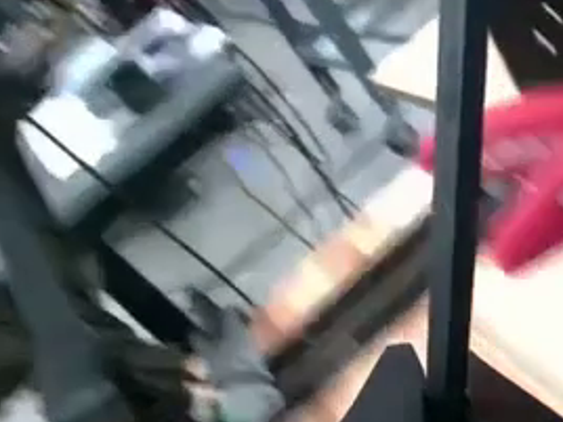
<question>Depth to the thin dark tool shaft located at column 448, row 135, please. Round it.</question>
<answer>around 0.08 metres</answer>
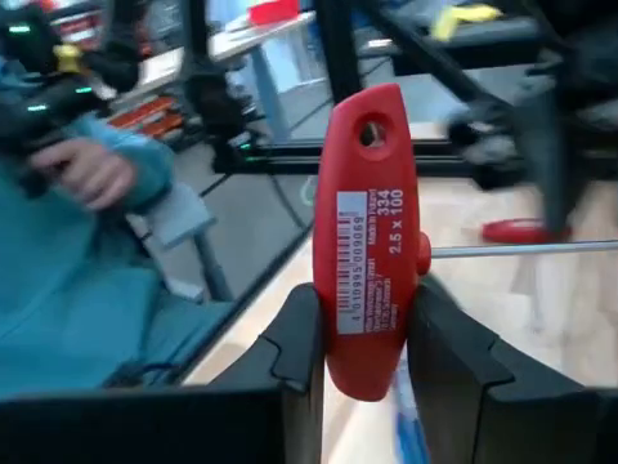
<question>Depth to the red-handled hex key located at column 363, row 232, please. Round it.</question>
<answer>around 0.09 metres</answer>
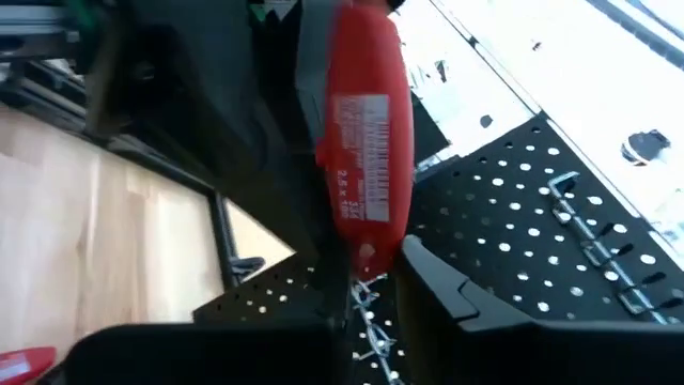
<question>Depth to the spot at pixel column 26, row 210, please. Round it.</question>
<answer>around 0.30 metres</answer>
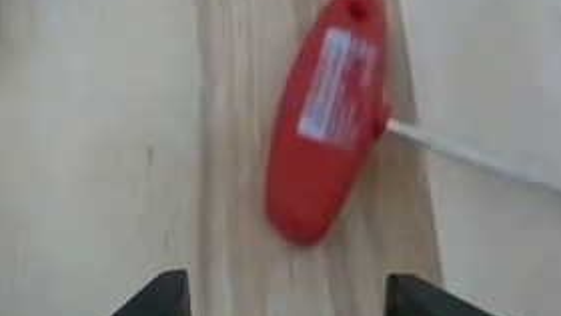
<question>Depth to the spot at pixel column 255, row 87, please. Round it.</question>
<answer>around 0.18 metres</answer>
